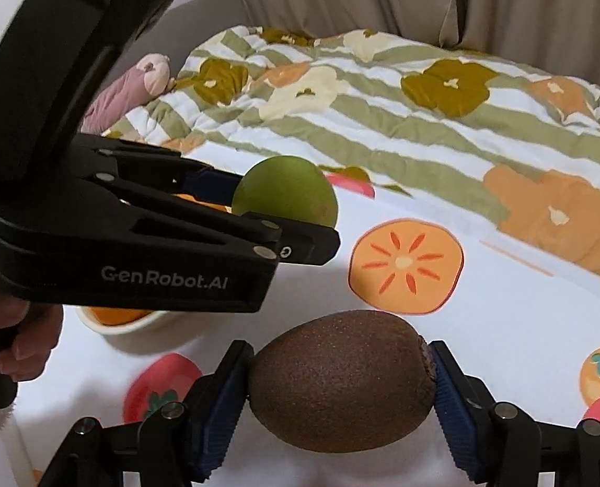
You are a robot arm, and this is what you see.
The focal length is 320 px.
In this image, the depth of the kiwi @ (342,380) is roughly nine centimetres.
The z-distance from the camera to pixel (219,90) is ninety-nine centimetres.
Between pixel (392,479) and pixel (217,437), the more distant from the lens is pixel (392,479).
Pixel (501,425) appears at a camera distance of six centimetres.
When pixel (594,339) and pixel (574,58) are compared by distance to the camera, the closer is pixel (594,339).
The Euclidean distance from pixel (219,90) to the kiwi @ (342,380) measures one hundred ten centimetres.
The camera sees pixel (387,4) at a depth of ninety-five centimetres.
